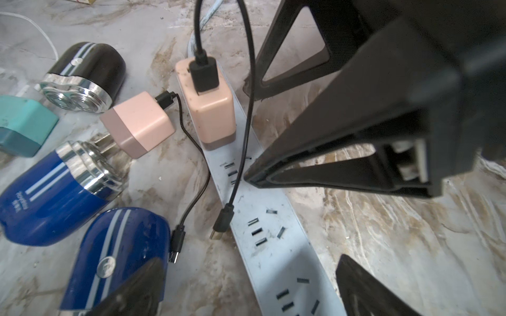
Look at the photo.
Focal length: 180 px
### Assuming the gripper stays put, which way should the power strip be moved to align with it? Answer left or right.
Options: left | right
left

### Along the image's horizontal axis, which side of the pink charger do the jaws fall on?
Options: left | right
right

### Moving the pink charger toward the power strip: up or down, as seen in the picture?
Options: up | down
down

